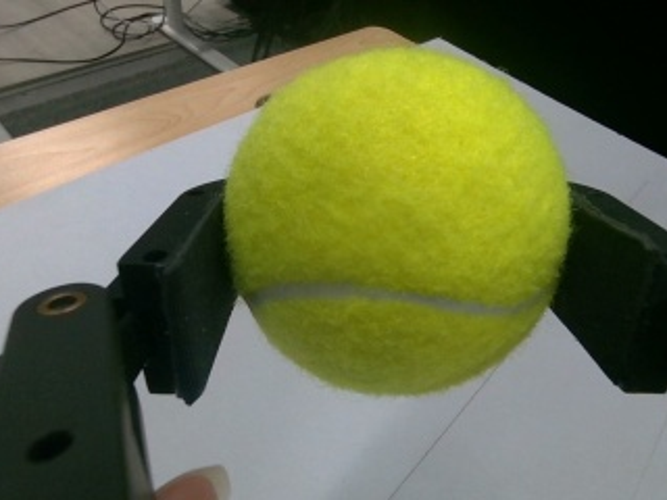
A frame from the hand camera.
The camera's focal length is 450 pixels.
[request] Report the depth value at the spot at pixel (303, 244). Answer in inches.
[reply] 3.1 inches.
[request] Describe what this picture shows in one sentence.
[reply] A yellow-green tennis ball is held between two black gripper jaws above a white surface, with a wooden edge and some cables on the floor behind.
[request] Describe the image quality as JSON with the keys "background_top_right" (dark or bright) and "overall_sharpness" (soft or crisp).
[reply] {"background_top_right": "dark", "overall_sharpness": "soft"}
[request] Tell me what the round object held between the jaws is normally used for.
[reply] It is normally hit back and forth with rackets in a game of tennis.
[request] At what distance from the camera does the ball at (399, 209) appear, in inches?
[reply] 2.9 inches.
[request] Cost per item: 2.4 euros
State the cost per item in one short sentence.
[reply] The cost per item is 2.4 euros.
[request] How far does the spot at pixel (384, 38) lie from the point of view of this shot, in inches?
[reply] 23.7 inches.
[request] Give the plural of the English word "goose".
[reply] Geese
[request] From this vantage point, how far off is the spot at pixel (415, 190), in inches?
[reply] 2.9 inches.
